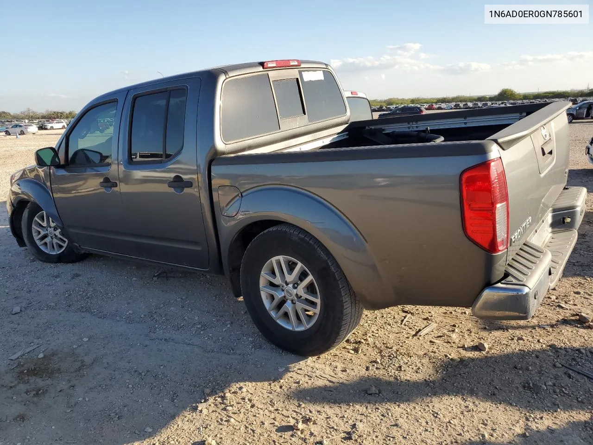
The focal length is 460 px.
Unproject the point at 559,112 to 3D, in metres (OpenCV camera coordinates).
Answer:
(2.08, -0.87, 3.61)

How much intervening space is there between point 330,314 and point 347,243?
54cm

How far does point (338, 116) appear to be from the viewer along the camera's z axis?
198 inches

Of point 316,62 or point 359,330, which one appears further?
point 316,62

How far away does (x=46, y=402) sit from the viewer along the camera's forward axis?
2.99m

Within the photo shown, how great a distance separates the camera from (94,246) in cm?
486

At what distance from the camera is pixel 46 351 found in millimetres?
3617

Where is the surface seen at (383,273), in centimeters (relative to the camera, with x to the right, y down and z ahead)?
(53, 31, 280)

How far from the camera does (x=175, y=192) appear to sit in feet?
12.3

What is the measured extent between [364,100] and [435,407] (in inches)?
314

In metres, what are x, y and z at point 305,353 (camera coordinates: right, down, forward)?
(0.07, 0.94, 3.28)

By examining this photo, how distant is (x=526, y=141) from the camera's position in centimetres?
281

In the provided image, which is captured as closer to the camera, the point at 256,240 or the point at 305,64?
the point at 256,240

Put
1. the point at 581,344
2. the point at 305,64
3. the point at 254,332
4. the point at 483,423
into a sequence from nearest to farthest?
the point at 483,423 → the point at 581,344 → the point at 254,332 → the point at 305,64

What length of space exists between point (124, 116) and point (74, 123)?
3.09 feet

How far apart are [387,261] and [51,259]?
4.53 metres

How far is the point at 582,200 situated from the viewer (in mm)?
3730

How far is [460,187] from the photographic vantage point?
7.89ft

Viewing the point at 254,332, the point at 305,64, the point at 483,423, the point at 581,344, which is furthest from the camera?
the point at 305,64

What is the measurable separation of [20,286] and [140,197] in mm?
2084

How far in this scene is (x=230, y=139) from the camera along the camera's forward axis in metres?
3.62

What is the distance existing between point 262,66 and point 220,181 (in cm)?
127
